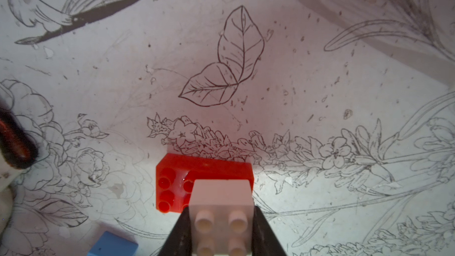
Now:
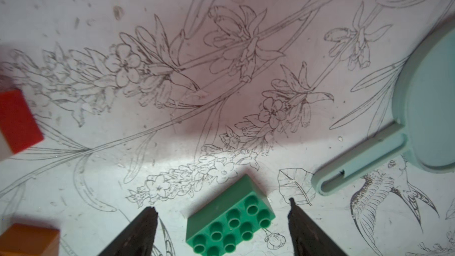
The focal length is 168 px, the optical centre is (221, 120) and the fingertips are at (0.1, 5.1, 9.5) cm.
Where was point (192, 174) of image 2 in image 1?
[357, 252]
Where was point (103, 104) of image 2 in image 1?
[304, 180]
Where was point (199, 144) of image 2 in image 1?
[375, 227]
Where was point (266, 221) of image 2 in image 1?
out of view
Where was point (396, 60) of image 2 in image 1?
out of view
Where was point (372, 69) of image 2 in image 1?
out of view
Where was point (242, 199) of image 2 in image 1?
out of view
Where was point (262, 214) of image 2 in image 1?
out of view
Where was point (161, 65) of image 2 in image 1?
[366, 157]
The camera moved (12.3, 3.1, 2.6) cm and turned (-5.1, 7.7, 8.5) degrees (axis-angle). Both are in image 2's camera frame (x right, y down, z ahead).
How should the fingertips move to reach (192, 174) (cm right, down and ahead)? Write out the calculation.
Match in image 1: (357, 252)
Lens distortion: small
With the camera's turn undone = (357, 252) rotated by (5.1, -7.7, -8.5) degrees = (331, 202)
Parallax in x = 331 - 192 = 139 px
Pixels from centre = 331 - 221 = 110 px
Depth = (focal length * move right - pixels from centre * move ahead) / parallax = (168 * 12.3 - 110 * 2.6) / 139 = (2066.4 - 286) / 139 = 1780.4 / 139 = 12.8 cm
Right of the camera ~ -2.2 cm
Down from the camera ~ 3.8 cm
From the fingertips = (right, down, depth) - fingertips = (-2.2, 3.8, 12.8) - (0.1, 5.1, 9.5) = (-2.3, -1.3, 3.3) cm
Is that point where the fingertips would close? no
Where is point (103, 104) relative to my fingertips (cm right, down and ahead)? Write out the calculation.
Match in image 1: (304, 180)
Lens distortion: small
With the camera's turn undone = (304, 180) rotated by (5.1, -7.7, -8.5) degrees = (282, 151)
Parallax in x = 282 - 103 = 179 px
Pixels from centre = 282 - 221 = 61 px
Depth = (focal length * move right - pixels from centre * move ahead) / parallax = (168 * 12.3 - 61 * 2.6) / 179 = (2066.4 - 158.6) / 179 = 1907.8 / 179 = 10.7 cm
Right of the camera = (x - centre x) * depth / focal length = (103 - 221) * 10.7 / 168 = -7.5 cm
Down from the camera = (y - centre y) * depth / focal length = (104 - 120) * 10.7 / 168 = -1.0 cm
From the fingertips = (right, down, depth) - fingertips = (-7.5, -1.0, 10.7) - (0.1, 5.1, 9.5) = (-7.6, -6.1, 1.2) cm
Is that point where the fingertips would close? no
